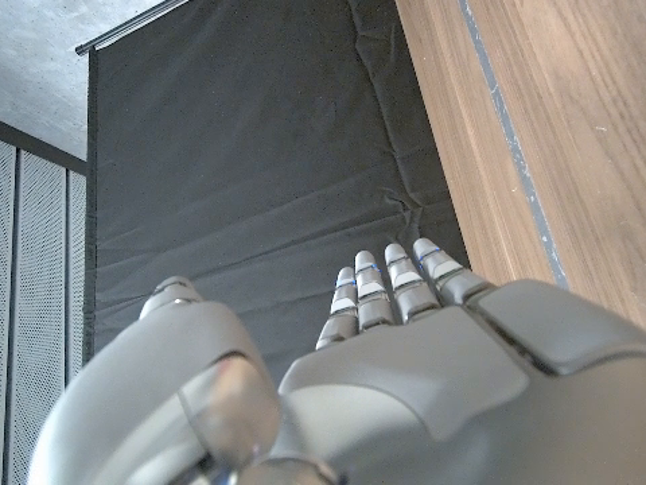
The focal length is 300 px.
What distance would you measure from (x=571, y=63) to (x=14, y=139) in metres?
1.865

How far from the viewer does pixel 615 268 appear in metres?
0.199

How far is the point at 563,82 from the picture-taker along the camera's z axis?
0.698 feet

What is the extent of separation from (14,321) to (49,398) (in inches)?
12.31

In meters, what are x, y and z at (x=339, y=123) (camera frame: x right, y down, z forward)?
(0.038, -0.240, 0.664)

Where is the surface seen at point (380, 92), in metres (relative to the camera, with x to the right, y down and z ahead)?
(0.126, -0.299, 0.654)

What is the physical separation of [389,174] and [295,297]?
0.972 feet

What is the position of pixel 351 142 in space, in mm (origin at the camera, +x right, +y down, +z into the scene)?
(63, -197, 645)

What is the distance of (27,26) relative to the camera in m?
0.980

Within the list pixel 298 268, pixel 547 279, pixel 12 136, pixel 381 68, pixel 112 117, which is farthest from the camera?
pixel 12 136

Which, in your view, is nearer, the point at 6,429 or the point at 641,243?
the point at 641,243

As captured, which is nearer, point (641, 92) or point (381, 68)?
point (641, 92)

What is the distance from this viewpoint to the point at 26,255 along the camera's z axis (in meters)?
1.275

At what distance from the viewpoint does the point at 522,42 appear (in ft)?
0.820

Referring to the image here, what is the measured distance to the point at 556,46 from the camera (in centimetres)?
21.3

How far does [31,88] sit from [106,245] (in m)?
0.879

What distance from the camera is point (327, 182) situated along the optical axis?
638 millimetres

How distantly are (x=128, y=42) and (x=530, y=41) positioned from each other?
108.6 centimetres

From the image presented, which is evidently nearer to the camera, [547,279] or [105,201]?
[547,279]

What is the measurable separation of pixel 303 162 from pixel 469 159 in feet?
1.151

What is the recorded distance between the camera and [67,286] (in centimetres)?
140.4

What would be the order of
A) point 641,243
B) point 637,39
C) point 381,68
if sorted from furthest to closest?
point 381,68 → point 641,243 → point 637,39

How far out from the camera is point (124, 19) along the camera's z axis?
3.297ft
